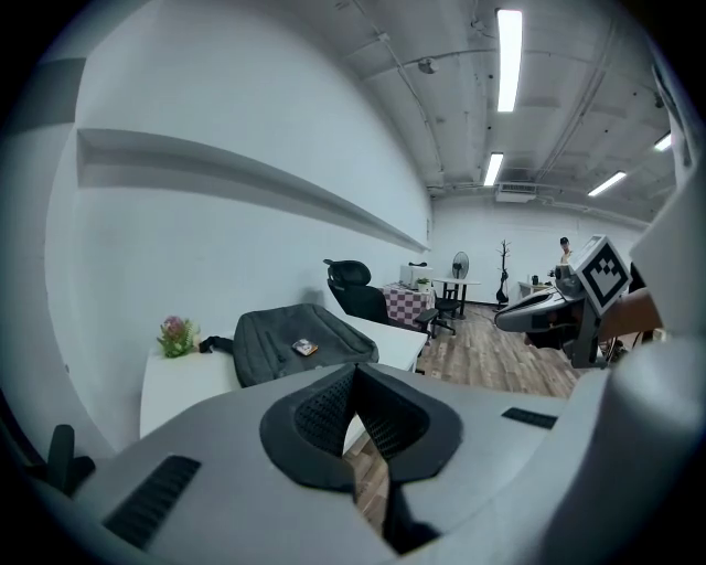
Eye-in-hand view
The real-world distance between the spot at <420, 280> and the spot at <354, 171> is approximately 131 centimetres.
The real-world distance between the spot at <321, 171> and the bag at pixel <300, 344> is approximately 97 centimetres.
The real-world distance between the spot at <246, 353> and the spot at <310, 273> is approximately 82 centimetres.
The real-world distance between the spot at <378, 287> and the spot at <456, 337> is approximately 144 centimetres.
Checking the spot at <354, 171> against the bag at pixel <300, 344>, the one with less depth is the bag at pixel <300, 344>.
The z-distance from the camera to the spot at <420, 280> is 181 centimetres.
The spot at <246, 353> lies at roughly 33 centimetres from the camera.
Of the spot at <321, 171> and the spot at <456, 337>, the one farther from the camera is the spot at <456, 337>.
